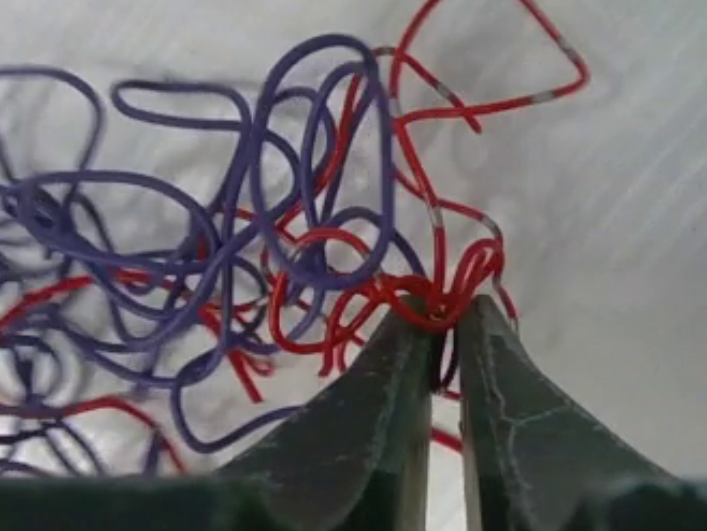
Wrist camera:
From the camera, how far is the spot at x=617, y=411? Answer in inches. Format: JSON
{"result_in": 6.4}

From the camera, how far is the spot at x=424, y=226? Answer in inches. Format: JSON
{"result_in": 6.5}

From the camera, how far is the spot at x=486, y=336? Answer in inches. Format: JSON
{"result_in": 4.7}

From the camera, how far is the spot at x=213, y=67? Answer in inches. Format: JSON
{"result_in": 6.8}

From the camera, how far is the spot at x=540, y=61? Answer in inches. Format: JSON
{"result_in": 6.0}

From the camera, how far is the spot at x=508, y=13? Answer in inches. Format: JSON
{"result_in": 6.1}

